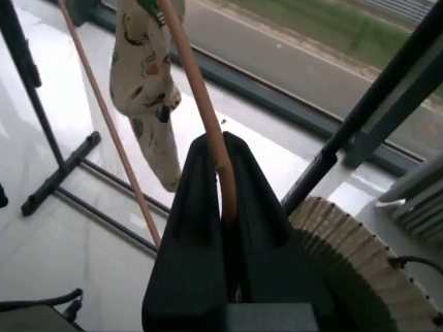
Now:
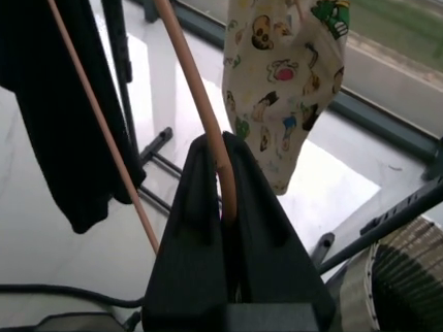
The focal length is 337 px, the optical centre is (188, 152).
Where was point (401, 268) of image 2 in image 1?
[316, 249]
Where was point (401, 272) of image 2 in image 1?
[317, 253]
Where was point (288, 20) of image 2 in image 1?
[142, 13]
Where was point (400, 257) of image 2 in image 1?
[313, 239]
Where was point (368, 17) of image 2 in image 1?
[280, 14]
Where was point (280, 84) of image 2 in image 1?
[151, 78]
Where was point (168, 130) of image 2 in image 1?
[96, 134]
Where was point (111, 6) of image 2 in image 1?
[0, 8]
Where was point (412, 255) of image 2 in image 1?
[322, 236]
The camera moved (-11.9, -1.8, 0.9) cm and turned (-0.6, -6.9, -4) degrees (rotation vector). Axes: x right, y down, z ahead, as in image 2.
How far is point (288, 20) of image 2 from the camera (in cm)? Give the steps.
Match in image 1: (142, 13)
Lens distortion: small
Without the rotation = (142, 13) rotated by (0.6, 6.9, 4) degrees = (193, 8)
Disparity in x = 193 - 288 = -95 px
Pixels from centre = 193 - 188 = 5 px
Depth = (focal length * move right - pixels from centre * move ahead) / disparity = (337 * (-11.9) - 5 * 0.9) / (-95) = (-4010.3 - 4.5) / (-95) = -4014.8 / (-95) = 42.3 cm
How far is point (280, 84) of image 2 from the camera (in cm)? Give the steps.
Match in image 1: (151, 78)
Lens distortion: small
Without the rotation = (151, 78) rotated by (0.6, 6.9, 4) degrees = (197, 74)
Disparity in x = 197 - 280 = -83 px
Pixels from centre = 197 - 188 = 9 px
Depth = (focal length * move right - pixels from centre * move ahead) / disparity = (337 * (-11.9) - 9 * 0.9) / (-83) = (-4010.3 - 8.1) / (-83) = -4018.4 / (-83) = 48.4 cm
